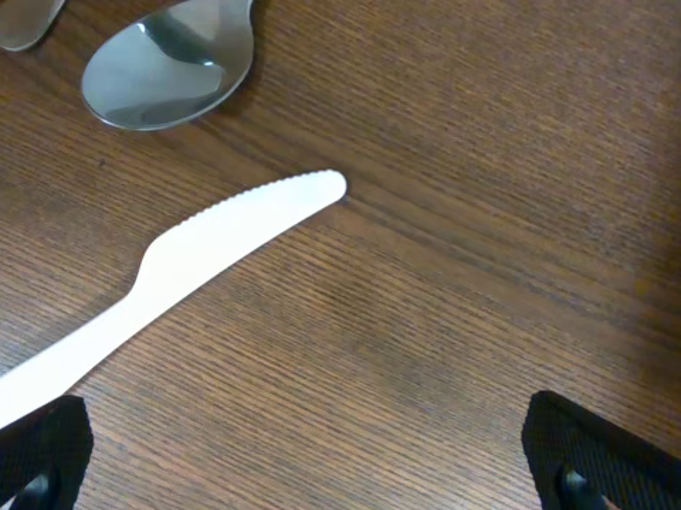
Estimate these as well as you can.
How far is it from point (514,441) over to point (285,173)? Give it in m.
~0.122 m

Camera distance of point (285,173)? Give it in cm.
~16.2 cm

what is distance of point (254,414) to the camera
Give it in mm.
~156 mm

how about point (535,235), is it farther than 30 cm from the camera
nope

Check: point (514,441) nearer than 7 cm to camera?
nope

